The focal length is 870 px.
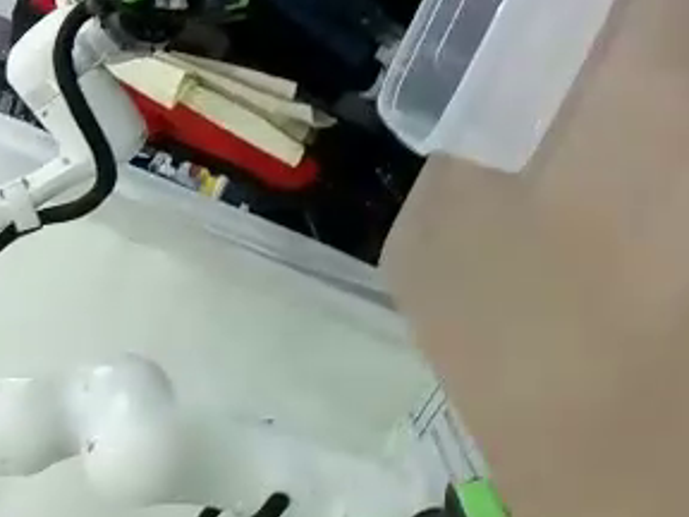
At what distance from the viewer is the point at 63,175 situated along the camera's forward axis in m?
0.87

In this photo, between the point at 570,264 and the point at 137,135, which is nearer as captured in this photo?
the point at 570,264

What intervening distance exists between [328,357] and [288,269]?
238mm

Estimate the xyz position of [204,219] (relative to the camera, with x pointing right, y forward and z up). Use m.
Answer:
(-0.355, 2.180, 0.101)

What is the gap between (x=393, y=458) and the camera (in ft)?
3.32

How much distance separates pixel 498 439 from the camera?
2.136 ft

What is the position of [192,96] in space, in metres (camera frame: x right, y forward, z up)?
(-0.344, 1.944, 0.374)

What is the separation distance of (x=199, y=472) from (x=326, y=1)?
1275 mm

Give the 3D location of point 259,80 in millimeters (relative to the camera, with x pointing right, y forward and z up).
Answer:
(-192, 1978, 416)

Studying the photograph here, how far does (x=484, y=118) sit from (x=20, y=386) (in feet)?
1.76

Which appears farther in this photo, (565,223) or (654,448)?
(565,223)

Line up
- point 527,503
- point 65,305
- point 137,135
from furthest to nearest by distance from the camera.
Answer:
point 65,305 > point 137,135 > point 527,503

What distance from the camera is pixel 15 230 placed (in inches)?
34.97

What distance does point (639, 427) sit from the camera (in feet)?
1.67

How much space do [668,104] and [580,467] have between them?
0.27 m

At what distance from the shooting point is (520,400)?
64.3cm

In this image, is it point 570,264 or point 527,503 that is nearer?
point 527,503

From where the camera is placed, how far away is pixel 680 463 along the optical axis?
1.526 feet

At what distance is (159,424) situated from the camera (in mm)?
846

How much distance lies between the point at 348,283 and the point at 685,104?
165.1 cm

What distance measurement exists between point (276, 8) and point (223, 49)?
6.11 inches

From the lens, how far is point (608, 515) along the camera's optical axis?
50.2cm

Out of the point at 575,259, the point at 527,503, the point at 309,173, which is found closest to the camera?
the point at 527,503
